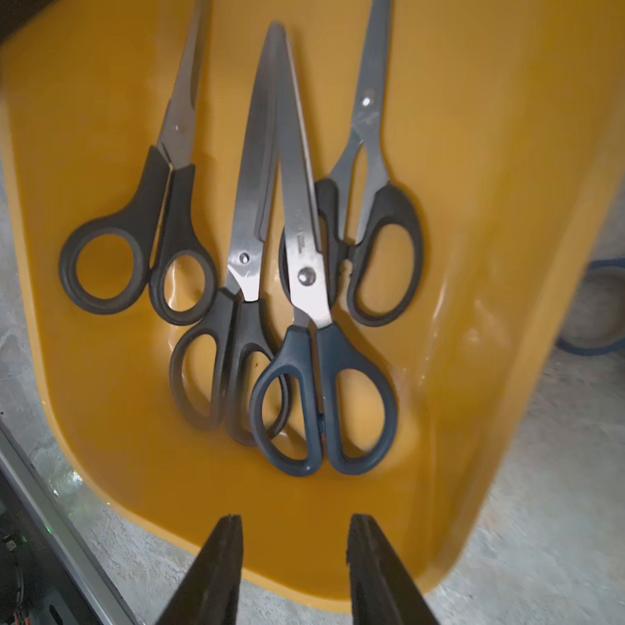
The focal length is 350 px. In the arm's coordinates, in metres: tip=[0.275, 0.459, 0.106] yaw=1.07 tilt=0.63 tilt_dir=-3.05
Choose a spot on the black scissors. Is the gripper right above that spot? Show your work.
Black scissors: at (235, 317)
Going straight down, the gripper lands at: (359, 447)
Error right in the picture: about -0.055 m
Error up in the picture: about 0.055 m
Picture right, in the arm's axes = (cos(yaw), sin(yaw)) = (cos(1.07), sin(1.07)) = (0.480, 0.877)
Picture up, in the arm's axes = (-sin(yaw), cos(yaw)) = (-0.877, 0.480)
Move = error right * picture right + error up * picture up = -0.055 * (0.480, 0.877) + 0.055 * (-0.877, 0.480) = (-0.075, -0.022) m
Target = tip + move = (0.275, 0.459) + (-0.075, -0.022) = (0.200, 0.437) m
Length of the move = sqrt((-0.075)^2 + (-0.022)^2) = 0.078 m
Lined up (within 0.02 m)? 0.078 >= 0.02, so no
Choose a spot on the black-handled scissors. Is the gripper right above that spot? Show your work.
Black-handled scissors: at (162, 191)
Going straight down, the gripper lands at: (359, 447)
Error right in the picture: about -0.081 m
Error up in the picture: about 0.108 m
Picture right, in the arm's axes = (cos(yaw), sin(yaw)) = (cos(1.07), sin(1.07)) = (0.480, 0.877)
Picture up, in the arm's axes = (-sin(yaw), cos(yaw)) = (-0.877, 0.480)
Move = error right * picture right + error up * picture up = -0.081 * (0.480, 0.877) + 0.108 * (-0.877, 0.480) = (-0.134, -0.019) m
Target = tip + move = (0.275, 0.459) + (-0.134, -0.019) = (0.141, 0.440) m
Length of the move = sqrt((-0.134)^2 + (-0.019)^2) = 0.135 m
Lined up (within 0.02 m)? 0.135 >= 0.02, so no
